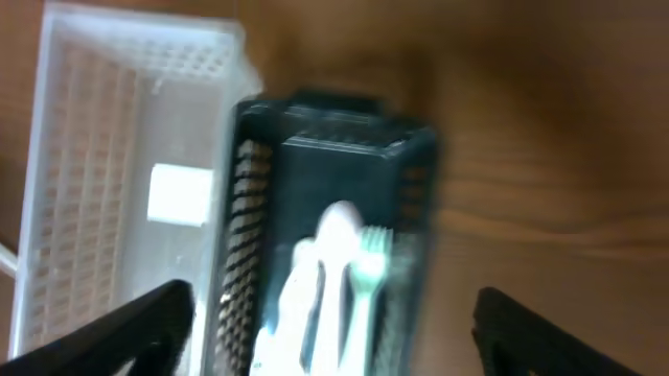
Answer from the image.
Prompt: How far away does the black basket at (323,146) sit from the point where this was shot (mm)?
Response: approximately 280 mm

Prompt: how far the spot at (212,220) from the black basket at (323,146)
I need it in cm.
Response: approximately 11.4 cm

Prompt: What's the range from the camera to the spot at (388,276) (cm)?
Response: approximately 28.0 cm

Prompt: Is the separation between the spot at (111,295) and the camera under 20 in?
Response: yes

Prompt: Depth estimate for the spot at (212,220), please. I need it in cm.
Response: approximately 20.2 cm

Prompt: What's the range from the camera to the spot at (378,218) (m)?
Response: approximately 0.281 m

